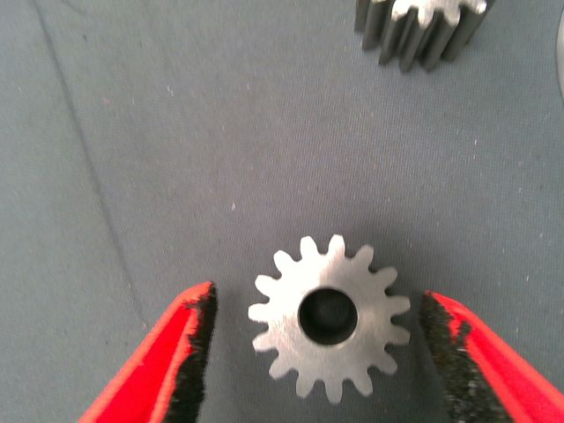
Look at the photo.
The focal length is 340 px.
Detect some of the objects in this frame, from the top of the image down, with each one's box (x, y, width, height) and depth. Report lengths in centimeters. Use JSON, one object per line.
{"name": "silver metal gear", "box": [355, 0, 139, 71], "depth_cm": 10.0}
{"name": "silver metal gear", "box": [249, 235, 161, 169], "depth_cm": 9.3}

